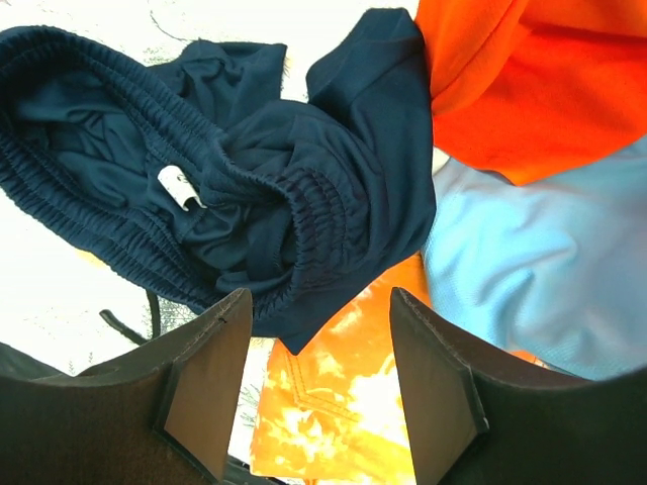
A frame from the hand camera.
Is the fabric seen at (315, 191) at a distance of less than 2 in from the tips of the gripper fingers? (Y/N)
N
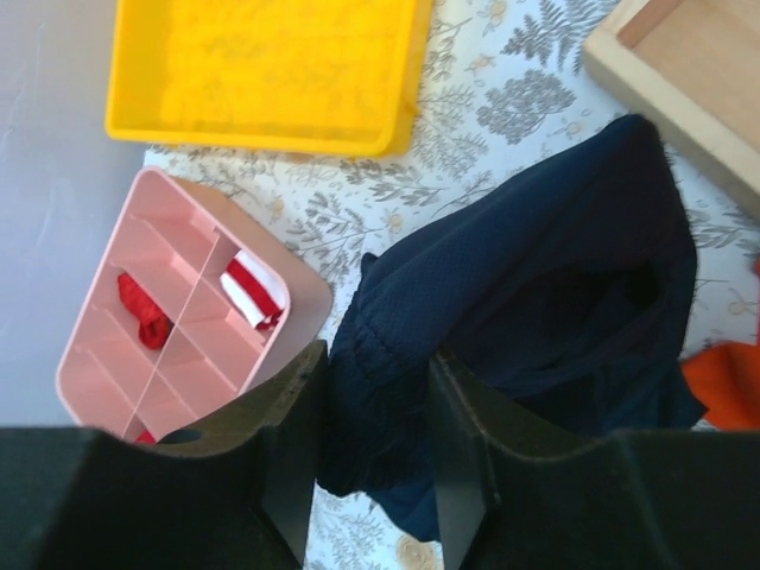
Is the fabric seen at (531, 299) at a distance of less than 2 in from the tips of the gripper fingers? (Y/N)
N
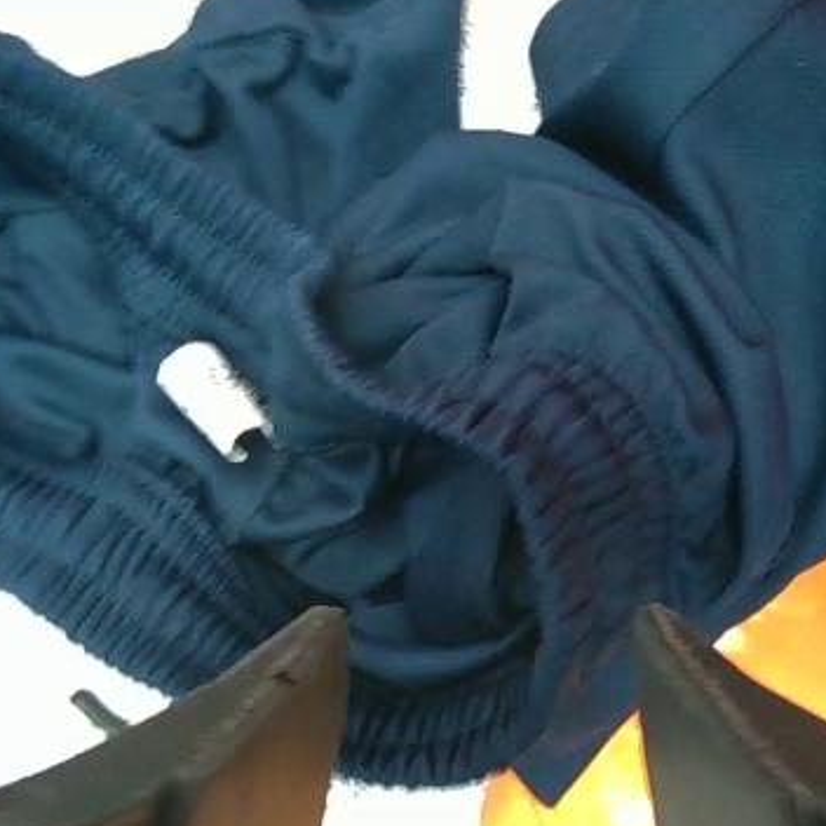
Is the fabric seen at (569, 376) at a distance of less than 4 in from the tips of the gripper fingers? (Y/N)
Y
